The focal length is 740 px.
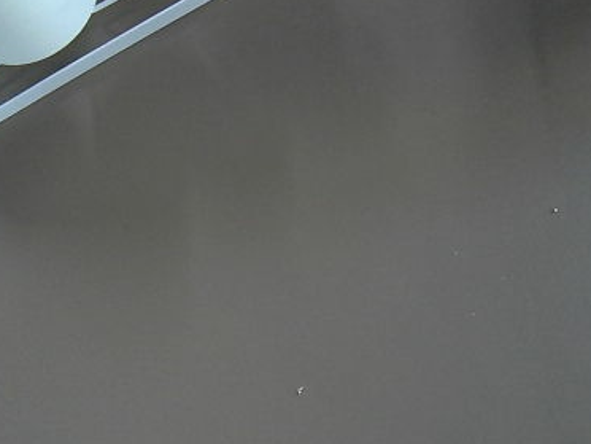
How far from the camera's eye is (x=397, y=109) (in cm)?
43.6

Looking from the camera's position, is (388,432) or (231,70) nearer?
(388,432)

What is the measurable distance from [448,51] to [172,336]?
0.751 ft

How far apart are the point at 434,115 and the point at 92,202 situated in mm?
205

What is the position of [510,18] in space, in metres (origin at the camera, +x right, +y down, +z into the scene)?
(0.124, -0.117, 0.443)

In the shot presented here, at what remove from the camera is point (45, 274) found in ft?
1.398

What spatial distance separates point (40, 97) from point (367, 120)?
7.75 inches

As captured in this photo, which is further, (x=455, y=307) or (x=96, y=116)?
(x=96, y=116)

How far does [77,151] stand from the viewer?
1.442 ft

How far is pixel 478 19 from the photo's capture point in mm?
444

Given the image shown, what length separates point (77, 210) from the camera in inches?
17.03

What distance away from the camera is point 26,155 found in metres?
0.440

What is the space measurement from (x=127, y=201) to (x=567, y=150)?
0.253m

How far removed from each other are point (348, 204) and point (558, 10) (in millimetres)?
165

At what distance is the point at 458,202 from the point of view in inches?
16.69

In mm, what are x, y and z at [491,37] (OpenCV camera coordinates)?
(113, -106, 441)

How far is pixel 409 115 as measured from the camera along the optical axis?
435 mm

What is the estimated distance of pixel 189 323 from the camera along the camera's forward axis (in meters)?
0.417

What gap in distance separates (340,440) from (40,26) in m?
0.260

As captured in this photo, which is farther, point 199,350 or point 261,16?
point 261,16

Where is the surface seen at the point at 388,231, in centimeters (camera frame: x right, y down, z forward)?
(5.2, 0.6, 42.2)
